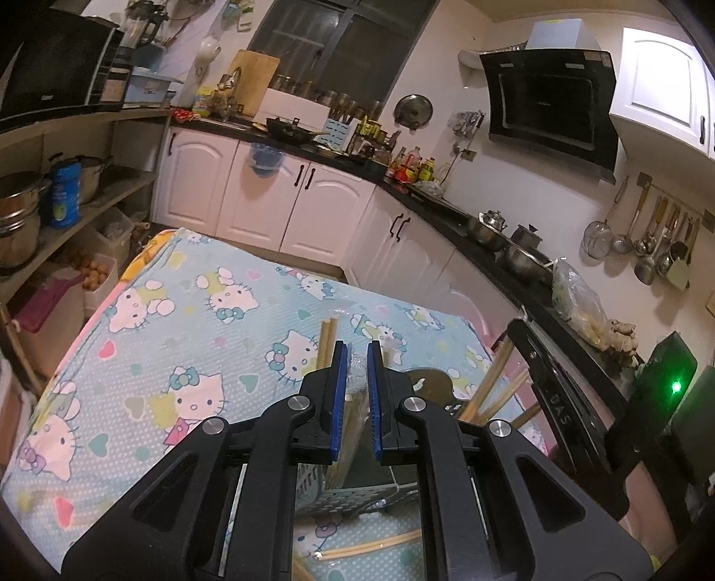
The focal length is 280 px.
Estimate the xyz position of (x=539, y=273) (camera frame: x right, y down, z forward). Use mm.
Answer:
(509, -34, 649)

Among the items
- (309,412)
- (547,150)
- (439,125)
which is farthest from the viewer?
(439,125)

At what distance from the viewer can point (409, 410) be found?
7.5 cm

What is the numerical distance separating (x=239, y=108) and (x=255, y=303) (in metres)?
1.72

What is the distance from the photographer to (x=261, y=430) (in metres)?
0.06

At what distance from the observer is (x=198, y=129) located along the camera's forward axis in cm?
108.9

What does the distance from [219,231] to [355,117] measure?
126.3cm

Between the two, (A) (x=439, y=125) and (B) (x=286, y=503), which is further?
(A) (x=439, y=125)

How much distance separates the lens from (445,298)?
0.90 metres

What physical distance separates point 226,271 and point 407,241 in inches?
34.10

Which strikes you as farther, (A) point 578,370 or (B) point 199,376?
(A) point 578,370

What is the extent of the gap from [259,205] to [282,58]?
124.5cm

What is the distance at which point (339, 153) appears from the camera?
1.61 metres

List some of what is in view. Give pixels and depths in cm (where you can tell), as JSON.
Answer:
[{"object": "clear plastic wrapper", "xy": [351, 405]}, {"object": "cartoon-cat tablecloth", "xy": [188, 340], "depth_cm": 31.0}, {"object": "brown spoon-like utensil", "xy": [431, 385], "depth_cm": 22.0}, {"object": "grey slotted utensil basket", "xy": [344, 498], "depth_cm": 16.1}]

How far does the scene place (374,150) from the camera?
1.82 metres

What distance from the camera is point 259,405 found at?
285 millimetres

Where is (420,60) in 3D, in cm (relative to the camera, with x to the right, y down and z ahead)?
(50.1, -176.5, 158.3)

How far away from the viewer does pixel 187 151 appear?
1131 mm
